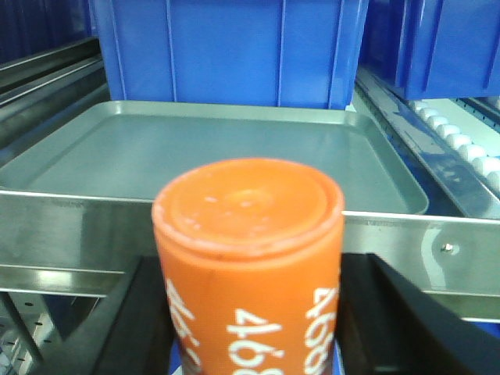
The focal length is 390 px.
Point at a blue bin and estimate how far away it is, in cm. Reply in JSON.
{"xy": [226, 51], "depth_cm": 48.9}
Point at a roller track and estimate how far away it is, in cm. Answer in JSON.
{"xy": [462, 144], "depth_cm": 48.0}
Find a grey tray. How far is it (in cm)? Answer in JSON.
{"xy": [212, 152], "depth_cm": 41.6}
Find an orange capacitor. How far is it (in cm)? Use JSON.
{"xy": [249, 243], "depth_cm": 7.5}
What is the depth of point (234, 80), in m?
0.506
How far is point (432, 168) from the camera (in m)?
0.355
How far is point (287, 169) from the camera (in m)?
0.100
